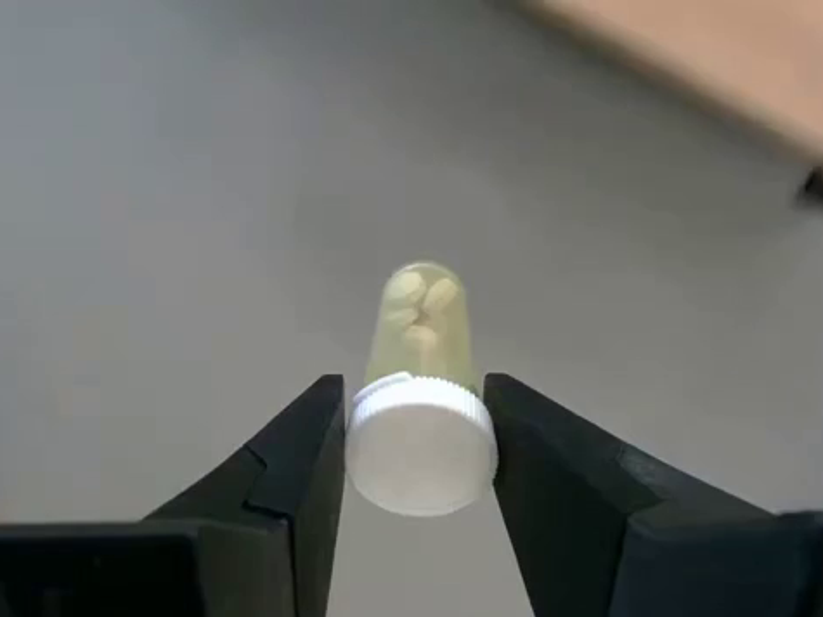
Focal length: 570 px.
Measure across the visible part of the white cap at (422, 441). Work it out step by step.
Real size ≈ 2.5 cm
Edge pixels: (411, 515), (433, 379)
Apparent size = √((433 − 411)² + (515 − 379)²) = 138 px
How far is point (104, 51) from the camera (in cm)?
26.8
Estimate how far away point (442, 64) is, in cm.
24.2
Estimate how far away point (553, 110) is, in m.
0.236
